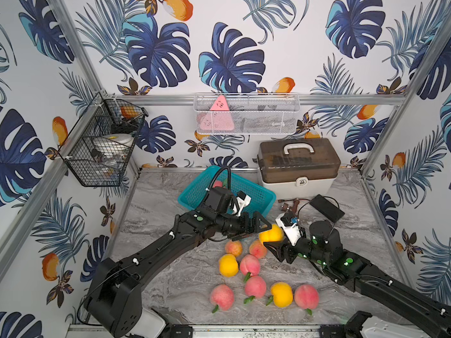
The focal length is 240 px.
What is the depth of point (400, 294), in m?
0.490
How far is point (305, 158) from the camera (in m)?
1.005
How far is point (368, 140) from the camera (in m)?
1.140
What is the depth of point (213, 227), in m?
0.620
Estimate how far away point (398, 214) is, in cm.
101.5
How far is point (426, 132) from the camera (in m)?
0.831
